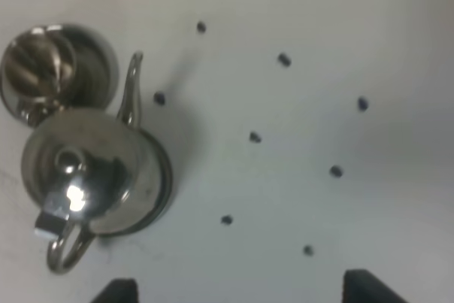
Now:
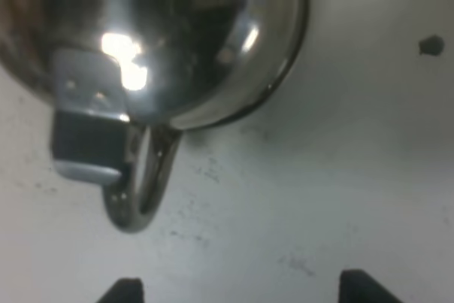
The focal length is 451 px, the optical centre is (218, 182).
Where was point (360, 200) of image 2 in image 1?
[183, 291]
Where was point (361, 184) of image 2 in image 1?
[185, 283]
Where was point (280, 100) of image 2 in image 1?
[152, 231]
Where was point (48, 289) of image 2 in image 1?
out of view
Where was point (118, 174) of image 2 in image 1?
[57, 237]
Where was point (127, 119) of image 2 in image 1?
[67, 219]
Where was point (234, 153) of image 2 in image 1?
[123, 254]
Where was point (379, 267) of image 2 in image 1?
out of view
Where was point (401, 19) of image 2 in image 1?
[214, 205]
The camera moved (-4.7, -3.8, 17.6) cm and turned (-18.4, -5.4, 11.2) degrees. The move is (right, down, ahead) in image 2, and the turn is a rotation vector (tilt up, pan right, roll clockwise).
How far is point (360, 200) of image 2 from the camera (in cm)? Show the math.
Same point in image 1: (183, 291)
Lens distortion: small
Without the rotation = (183, 291) rotated by (18.4, 5.4, -11.2) degrees = (233, 145)
Shift in x = 233 - 360 = -127 px
Pixels from centre = 233 - 218 = 15 px
Depth = (focal length × move right - pixels from centre × move ahead) / shift = (451 × (-4.7) - 15 × 17.6) / (-127) = (-2119.7 - 264) / (-127) = -2383.7 / (-127) = 18.8 cm
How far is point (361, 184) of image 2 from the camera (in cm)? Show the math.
Same point in image 1: (185, 283)
Lens distortion: small
Without the rotation = (185, 283) rotated by (18.4, 5.4, -11.2) degrees = (234, 137)
Shift in x = 234 - 361 = -127 px
Pixels from centre = 234 - 218 = 16 px
Depth = (focal length × move right - pixels from centre × move ahead) / shift = (451 × (-4.7) - 16 × 17.6) / (-127) = (-2119.7 - 281.6) / (-127) = -2401.3 / (-127) = 18.9 cm
